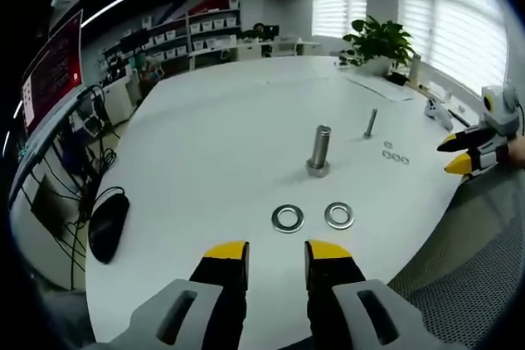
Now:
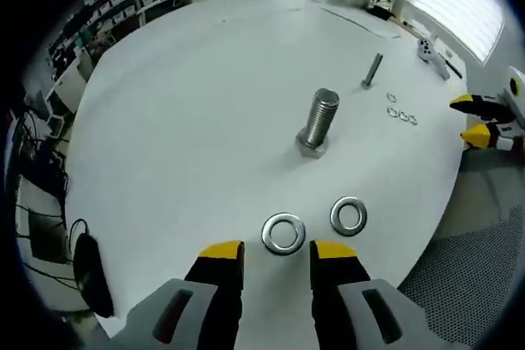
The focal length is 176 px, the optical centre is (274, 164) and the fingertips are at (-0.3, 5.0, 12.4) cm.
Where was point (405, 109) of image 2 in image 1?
[400, 152]
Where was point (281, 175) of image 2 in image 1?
[289, 186]
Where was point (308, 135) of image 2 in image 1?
[314, 159]
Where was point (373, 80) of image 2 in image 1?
[373, 132]
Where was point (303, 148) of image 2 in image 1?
[310, 169]
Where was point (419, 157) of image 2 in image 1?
[407, 186]
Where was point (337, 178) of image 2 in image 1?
[333, 191]
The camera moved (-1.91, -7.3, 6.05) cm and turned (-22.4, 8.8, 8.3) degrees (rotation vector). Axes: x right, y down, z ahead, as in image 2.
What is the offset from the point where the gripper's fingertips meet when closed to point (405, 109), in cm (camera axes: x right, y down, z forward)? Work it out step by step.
In image 1: (400, 152)
Lens distortion: too large to triangulate
Depth ≈ 20.3 cm
Right of the camera ≈ 20.2 cm
Down from the camera ≈ -8.4 cm
Offset = (right, down, depth) − fingertips = (20.2, -8.4, 20.3) − (-0.3, 5.0, 12.4) = (20.5, -13.4, 7.9) cm
If I closed now, would that point be between the fingertips? no
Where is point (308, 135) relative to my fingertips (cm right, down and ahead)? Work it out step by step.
In image 1: (314, 159)
Lens distortion: small
Without the rotation = (314, 159) rotated by (22.4, -8.8, -8.3) degrees = (282, 82)
Parallax in y = 82 − 135 = -53 px
Pixels from centre = 82 − 164 = -82 px
Depth = (focal length × move down − pixels from centre × move ahead) / parallax = (176 × (-7.3) − (-82) × 6.05) / (-53) = (-1284.8 − (-496.1)) / (-53) = -788.7 / (-53) = 14.9 cm
Right of the camera = (x − centre x) × depth / focal length = (308 − 274) × 14.9 / 176 = 2.9 cm
Down from the camera = (y − centre y) × depth / focal length = (135 − 164) × 14.9 / 176 = -2.5 cm
Offset = (right, down, depth) − fingertips = (2.9, -2.5, 14.9) − (-0.3, 5.0, 12.4) = (3.2, -7.5, 2.5) cm
If I closed now, would that point be between the fingertips? no
